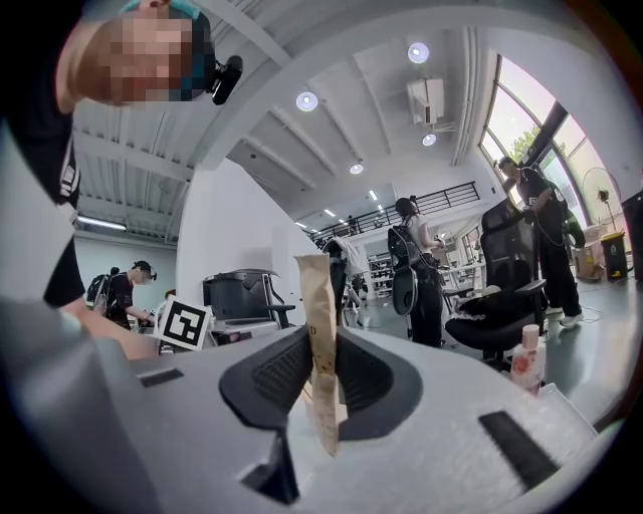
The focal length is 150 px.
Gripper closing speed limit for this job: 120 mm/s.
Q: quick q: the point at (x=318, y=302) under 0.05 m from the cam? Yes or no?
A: No
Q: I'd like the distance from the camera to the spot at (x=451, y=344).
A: 1.10 m
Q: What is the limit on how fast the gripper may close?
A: 120 mm/s
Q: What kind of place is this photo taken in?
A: A large, bright indoor workspace
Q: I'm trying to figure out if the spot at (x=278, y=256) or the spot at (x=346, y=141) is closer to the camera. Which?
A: The spot at (x=278, y=256)
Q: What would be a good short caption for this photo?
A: Gripper holding a slim paper packet in a busy workspace
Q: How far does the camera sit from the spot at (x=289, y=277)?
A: 2.24 m
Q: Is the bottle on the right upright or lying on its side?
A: The bottle is standing upright.
